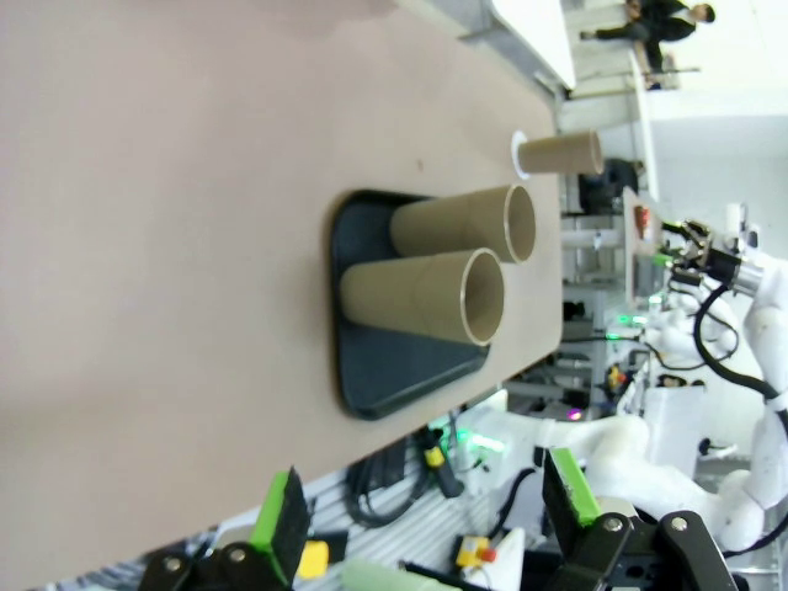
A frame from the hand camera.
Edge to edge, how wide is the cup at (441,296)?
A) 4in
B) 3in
B

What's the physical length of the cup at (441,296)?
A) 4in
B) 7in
B

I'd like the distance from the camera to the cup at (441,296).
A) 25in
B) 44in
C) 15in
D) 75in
C

